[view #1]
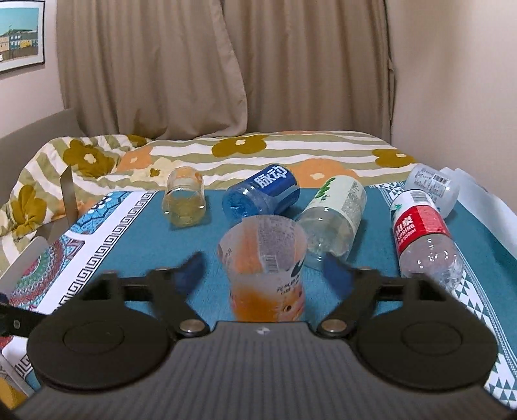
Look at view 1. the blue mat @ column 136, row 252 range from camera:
277 millimetres.
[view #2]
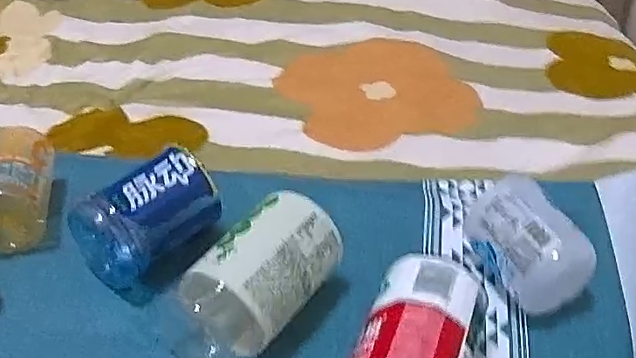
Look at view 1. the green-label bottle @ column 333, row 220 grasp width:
59 millimetres.
